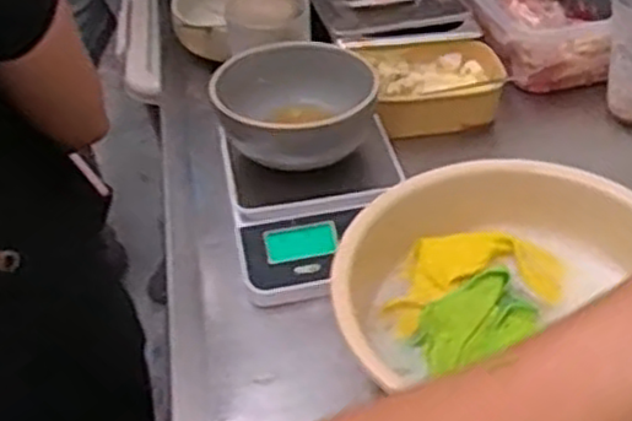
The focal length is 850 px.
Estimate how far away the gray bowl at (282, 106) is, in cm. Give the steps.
Opposite edges: (209, 98), (377, 98)
Actual size ≈ 15.6 cm
Size in pixels = 377 - 209 = 168 px
Depth = focal length · actual size / size in pixels = 850 · 15.6 / 168 = 78.9 cm
